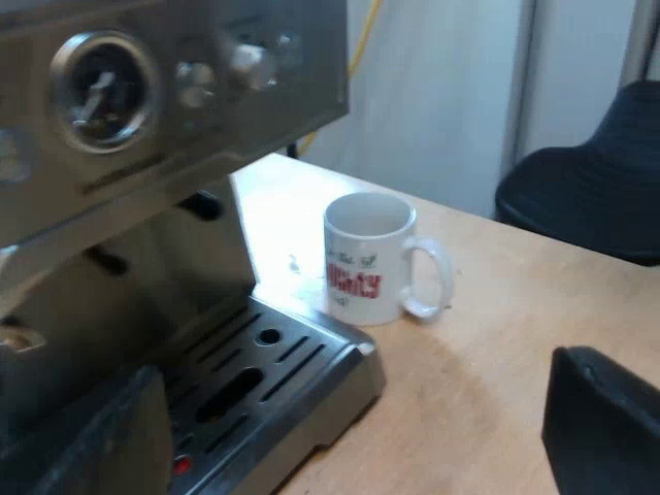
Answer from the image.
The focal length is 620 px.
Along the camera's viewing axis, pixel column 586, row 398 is 10.3 centimeters out.
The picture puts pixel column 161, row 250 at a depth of 42.0 centimeters.
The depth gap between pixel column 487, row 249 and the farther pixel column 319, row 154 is 99.7 centimeters.
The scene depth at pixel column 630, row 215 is 99.7 centimeters.
